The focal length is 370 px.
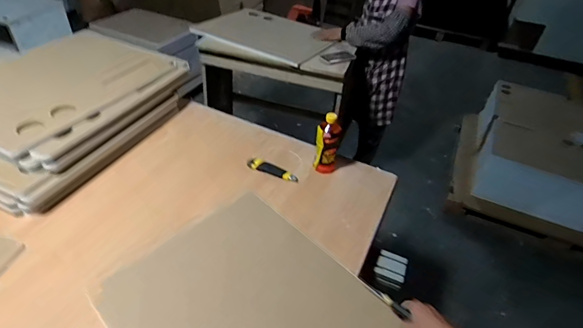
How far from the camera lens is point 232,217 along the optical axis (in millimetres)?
1003

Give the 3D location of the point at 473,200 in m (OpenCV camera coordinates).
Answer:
(1.185, 0.240, 2.415)

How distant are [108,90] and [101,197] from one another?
45.3cm

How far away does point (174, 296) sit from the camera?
0.97 meters

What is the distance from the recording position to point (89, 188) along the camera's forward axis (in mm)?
1019

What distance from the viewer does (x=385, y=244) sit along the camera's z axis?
2.12 meters

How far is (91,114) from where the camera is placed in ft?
3.47

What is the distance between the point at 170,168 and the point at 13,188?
37.8 centimetres

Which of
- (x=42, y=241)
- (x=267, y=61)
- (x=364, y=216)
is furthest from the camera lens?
(x=267, y=61)

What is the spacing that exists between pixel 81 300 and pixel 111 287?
6.8cm

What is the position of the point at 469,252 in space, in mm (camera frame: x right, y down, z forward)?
(1006, 498, 2096)

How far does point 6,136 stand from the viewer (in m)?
0.94

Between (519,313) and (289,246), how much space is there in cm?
149.7

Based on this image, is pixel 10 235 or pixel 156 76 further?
pixel 156 76

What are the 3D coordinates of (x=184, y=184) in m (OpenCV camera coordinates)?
(-0.313, 0.059, 1.085)

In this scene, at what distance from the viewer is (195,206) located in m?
1.04

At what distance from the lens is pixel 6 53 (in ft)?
5.68

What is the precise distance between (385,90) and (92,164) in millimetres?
1590

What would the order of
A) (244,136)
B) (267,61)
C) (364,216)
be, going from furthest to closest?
(267,61)
(244,136)
(364,216)

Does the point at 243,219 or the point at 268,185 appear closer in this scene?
the point at 243,219

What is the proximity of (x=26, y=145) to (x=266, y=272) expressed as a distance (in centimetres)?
69.0

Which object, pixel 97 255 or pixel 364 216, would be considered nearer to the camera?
pixel 97 255

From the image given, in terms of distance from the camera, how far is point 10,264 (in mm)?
854
